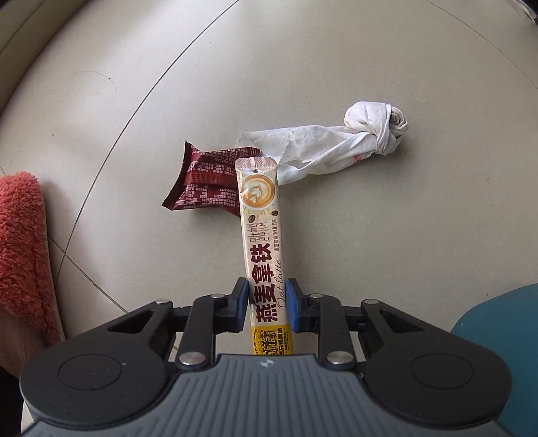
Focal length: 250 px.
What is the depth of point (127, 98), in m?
0.22
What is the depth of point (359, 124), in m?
0.17
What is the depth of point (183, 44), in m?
0.23
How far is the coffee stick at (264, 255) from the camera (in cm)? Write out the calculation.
Actual size ≈ 2.1 cm
Edge pixels: (244, 258), (282, 254)
Apparent size = √((282 - 244)² + (258 - 254)²) = 38 px
Distance from the camera = focal length · actual size / apparent size = 250 · 2.1 / 38 = 13.8 cm
